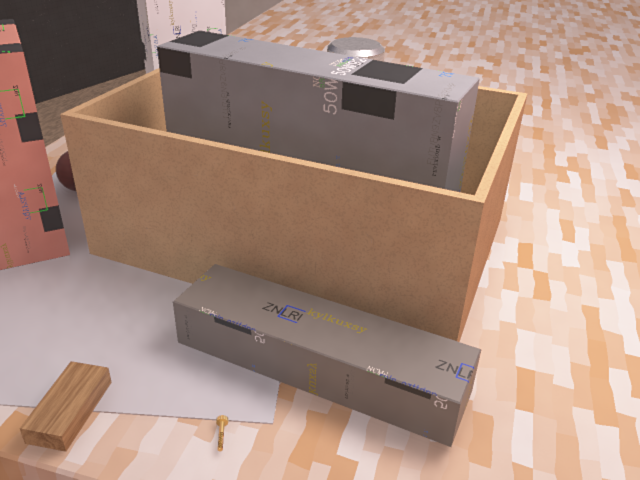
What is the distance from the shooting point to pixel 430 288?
391 mm

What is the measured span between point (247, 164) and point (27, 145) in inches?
6.73

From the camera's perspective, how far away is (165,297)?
1.511ft

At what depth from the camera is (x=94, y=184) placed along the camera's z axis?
1.519 feet

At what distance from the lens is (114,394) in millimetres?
380

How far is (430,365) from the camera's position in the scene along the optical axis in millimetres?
356

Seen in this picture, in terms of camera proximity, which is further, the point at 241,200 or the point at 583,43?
the point at 583,43

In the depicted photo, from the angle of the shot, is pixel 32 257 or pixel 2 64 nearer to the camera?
pixel 2 64

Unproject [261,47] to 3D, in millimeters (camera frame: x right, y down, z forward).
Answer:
(-42, -138, 445)

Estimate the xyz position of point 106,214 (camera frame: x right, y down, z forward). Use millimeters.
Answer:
(-163, -20, 474)

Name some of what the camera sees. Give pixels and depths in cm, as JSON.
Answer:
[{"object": "bolt", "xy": [221, 424], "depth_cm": 35.8}]

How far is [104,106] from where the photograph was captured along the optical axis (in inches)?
18.59

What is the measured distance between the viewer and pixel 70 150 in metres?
0.455

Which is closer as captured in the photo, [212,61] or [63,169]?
[212,61]

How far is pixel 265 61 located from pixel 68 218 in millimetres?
251

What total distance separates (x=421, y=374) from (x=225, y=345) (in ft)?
0.418

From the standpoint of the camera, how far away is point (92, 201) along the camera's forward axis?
47.3cm

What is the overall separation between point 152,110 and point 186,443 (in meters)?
0.295
